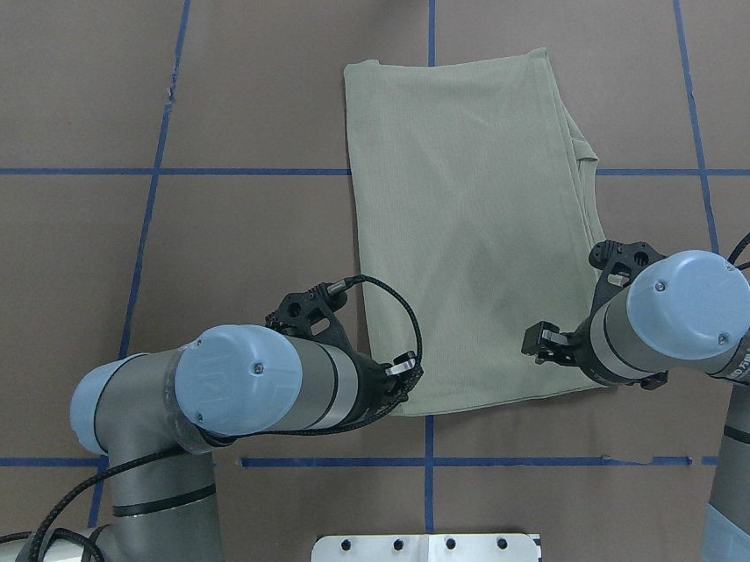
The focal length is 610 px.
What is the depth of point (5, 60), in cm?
95.9
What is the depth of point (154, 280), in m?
0.832
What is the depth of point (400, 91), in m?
0.928
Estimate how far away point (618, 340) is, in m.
0.505
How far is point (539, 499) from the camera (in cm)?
74.1
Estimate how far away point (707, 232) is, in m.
0.866
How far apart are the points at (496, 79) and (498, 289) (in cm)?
33.4
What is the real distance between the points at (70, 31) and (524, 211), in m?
0.778
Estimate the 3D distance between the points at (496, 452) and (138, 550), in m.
0.427
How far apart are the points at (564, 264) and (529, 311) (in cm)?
8.2
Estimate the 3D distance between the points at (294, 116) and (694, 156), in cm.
60.2
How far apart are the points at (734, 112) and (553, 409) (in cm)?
53.6
